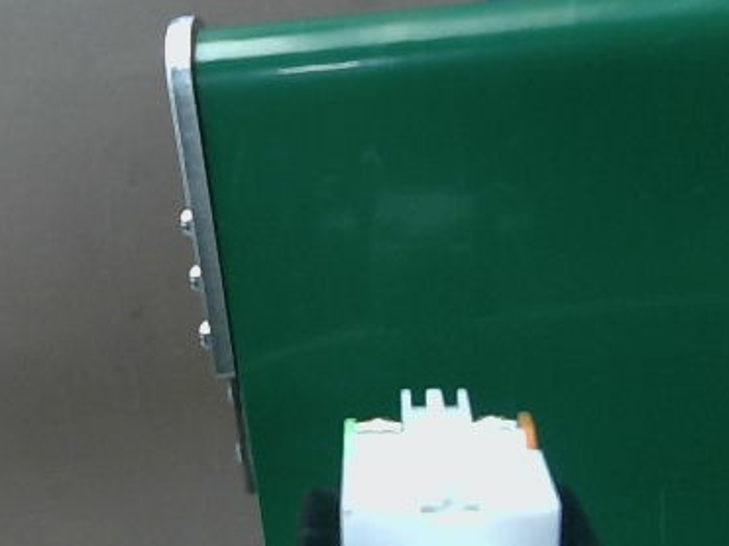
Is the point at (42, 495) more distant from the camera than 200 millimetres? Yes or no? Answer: Yes
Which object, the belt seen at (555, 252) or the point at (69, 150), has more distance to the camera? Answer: My answer is the point at (69, 150).
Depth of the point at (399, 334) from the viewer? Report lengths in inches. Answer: It's roughly 8.3 inches from the lens.
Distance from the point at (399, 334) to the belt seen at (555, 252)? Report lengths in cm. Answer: 4.0 centimetres
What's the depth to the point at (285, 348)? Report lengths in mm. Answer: About 213 millimetres from the camera.
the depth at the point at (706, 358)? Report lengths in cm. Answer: About 20.9 centimetres from the camera.
